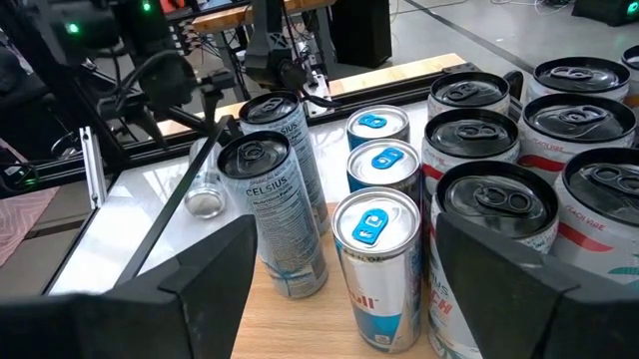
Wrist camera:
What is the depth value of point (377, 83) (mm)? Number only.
682
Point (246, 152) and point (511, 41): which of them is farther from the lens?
point (511, 41)
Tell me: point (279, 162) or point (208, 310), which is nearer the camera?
point (208, 310)
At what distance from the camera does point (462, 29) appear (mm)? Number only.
2806
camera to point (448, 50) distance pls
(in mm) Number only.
2524
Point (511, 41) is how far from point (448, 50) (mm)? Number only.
458
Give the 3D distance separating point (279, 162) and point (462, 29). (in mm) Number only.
3171
